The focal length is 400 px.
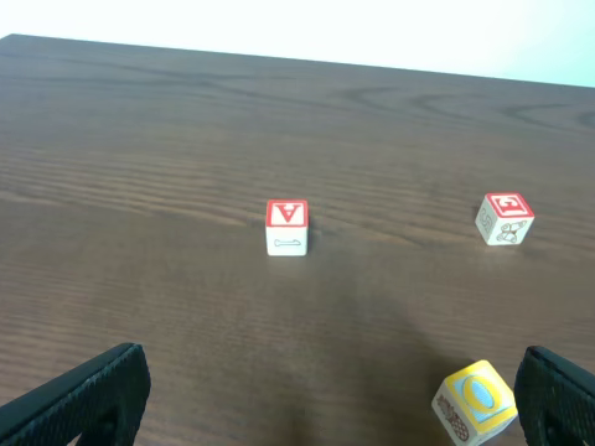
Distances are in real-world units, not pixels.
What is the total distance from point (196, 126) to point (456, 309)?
1.059 feet

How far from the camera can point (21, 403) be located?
0.068m

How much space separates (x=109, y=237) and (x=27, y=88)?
12.09 inches

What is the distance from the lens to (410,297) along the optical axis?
0.915ft

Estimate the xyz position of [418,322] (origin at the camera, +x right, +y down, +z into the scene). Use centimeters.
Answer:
(8.1, 6.7, 26.4)

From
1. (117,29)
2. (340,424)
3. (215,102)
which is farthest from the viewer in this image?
(117,29)

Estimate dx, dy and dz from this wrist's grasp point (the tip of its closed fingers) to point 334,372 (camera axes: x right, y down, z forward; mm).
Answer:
(16, 56, 145)

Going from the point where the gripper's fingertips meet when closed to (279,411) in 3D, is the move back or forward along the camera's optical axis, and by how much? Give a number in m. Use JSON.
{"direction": "forward", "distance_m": 0.129}

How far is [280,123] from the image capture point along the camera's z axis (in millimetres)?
452

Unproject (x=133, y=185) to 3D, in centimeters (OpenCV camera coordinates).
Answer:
(-14.5, -3.4, 37.1)

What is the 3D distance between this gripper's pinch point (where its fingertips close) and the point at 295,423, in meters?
0.146

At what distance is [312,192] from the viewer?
0.363 meters

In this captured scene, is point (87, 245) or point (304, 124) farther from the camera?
point (304, 124)

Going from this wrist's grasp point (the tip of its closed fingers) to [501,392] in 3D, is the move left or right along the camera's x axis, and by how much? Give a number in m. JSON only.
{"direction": "right", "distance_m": 0.098}

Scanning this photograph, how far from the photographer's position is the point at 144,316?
0.887 ft

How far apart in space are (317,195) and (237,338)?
154 mm

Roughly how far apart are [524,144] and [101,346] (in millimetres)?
440

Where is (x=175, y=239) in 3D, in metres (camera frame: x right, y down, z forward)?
(-0.094, 0.013, 0.321)

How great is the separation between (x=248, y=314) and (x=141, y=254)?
0.325ft

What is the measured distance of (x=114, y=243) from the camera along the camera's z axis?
318mm

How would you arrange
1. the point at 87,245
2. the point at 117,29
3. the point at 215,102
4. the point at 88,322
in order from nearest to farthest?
the point at 88,322
the point at 87,245
the point at 215,102
the point at 117,29

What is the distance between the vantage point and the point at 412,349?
25.0 centimetres

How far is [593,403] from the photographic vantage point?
0.065 meters

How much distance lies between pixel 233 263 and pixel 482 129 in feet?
1.081

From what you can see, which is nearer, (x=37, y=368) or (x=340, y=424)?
(x=340, y=424)

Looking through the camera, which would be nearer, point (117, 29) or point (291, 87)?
point (291, 87)

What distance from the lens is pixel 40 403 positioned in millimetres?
67
